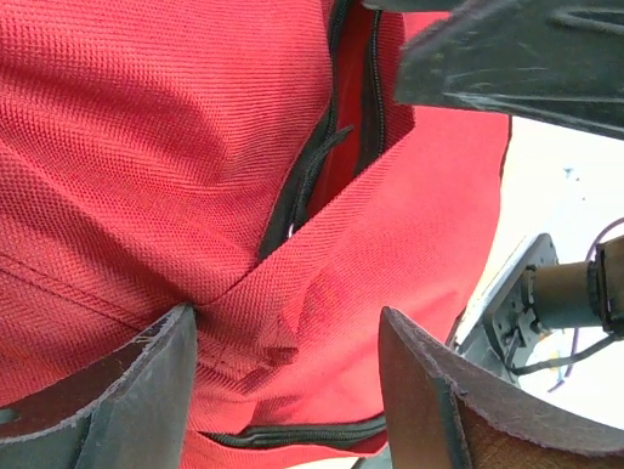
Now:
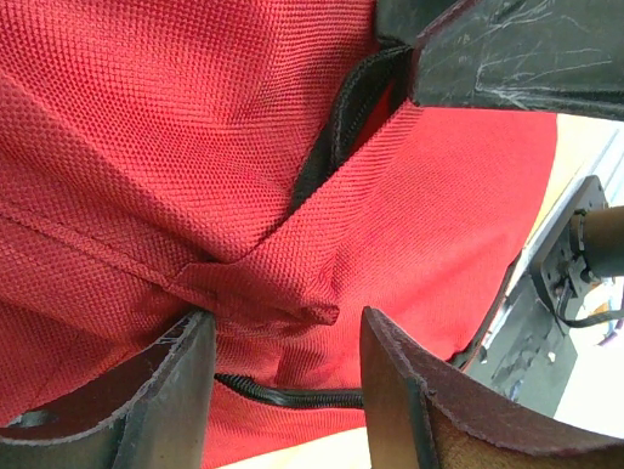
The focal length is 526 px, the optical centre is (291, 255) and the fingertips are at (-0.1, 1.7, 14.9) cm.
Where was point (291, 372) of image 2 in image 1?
[258, 409]
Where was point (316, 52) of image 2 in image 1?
[264, 142]
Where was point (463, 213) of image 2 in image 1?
[416, 273]
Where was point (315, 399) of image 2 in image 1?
[279, 434]
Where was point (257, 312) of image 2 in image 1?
[227, 352]
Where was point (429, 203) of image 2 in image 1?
[384, 264]
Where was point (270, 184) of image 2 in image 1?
[241, 250]
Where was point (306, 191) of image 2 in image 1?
[273, 245]
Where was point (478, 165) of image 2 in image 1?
[427, 230]
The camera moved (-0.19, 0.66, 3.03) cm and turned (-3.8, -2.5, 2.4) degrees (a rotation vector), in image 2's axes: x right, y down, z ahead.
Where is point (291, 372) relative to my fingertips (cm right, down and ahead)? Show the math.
In image 1: (258, 409)
Lens distortion: small
Without the rotation = (258, 409) rotated by (3.8, 2.5, -2.4) degrees = (287, 372)
Disparity in x = 287 − 291 = -4 px, too small to triangulate
Estimated depth ≈ 17.9 cm
Right of the camera = (x − centre x) × depth ÷ focal length = (291 − 291) × 17.9 ÷ 526 = 0.0 cm
Down from the camera = (y − centre y) × depth ÷ focal length = (372 − 255) × 17.9 ÷ 526 = 4.0 cm
Offset = (right, down, depth) − fingertips = (0.0, 4.0, 17.9) − (-0.1, 1.7, 14.9) = (0.1, 2.3, 3.0) cm
Would the fingertips close on that exact spot? no
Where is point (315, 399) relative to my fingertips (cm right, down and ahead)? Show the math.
In image 1: (279, 434)
Lens distortion: small
Without the rotation = (279, 434) rotated by (3.8, 2.5, -2.4) degrees = (309, 396)
Disparity in x = 309 − 315 = -6 px, too small to triangulate
Estimated depth ≈ 18.6 cm
Right of the camera = (x − centre x) × depth ÷ focal length = (315 − 291) × 18.6 ÷ 526 = 0.8 cm
Down from the camera = (y − centre y) × depth ÷ focal length = (399 − 255) × 18.6 ÷ 526 = 5.1 cm
Offset = (right, down, depth) − fingertips = (0.8, 5.1, 18.6) − (-0.1, 1.7, 14.9) = (0.9, 3.4, 3.7) cm
Would the fingertips close on that exact spot? no
